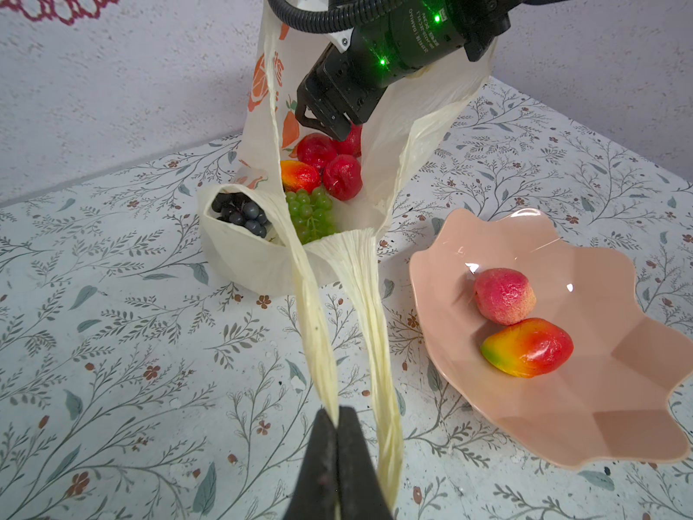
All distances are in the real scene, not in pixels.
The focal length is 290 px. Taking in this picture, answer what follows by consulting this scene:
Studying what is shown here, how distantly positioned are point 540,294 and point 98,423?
18.68 inches

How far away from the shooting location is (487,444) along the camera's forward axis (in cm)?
27.1

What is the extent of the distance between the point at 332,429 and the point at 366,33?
261 mm

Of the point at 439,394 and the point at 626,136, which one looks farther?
the point at 626,136

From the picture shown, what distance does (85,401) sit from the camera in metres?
0.27

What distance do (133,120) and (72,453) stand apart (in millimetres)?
427

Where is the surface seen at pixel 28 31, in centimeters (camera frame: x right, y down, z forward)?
(-37.5, -25.3, 32.9)

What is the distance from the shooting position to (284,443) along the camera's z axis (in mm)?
262

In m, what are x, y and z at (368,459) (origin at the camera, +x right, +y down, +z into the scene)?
(0.005, 0.044, 0.070)

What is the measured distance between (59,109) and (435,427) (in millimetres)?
599

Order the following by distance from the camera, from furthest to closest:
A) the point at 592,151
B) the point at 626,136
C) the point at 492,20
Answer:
the point at 626,136 > the point at 592,151 > the point at 492,20

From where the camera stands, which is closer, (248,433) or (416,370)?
(248,433)

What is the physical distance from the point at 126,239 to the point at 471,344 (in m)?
0.44

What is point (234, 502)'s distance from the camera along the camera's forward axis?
0.24 meters

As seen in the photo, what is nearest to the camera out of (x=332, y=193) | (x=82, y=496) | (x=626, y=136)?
(x=82, y=496)

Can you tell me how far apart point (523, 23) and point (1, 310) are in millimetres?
1013

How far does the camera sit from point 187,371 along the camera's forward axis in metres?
0.29

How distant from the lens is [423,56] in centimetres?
21.6

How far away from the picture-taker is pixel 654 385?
0.852 ft

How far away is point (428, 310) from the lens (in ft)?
1.01

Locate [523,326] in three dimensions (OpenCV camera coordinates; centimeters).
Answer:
(17.7, 6.3, 29.7)

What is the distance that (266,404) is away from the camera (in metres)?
0.28

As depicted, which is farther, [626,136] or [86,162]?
[626,136]
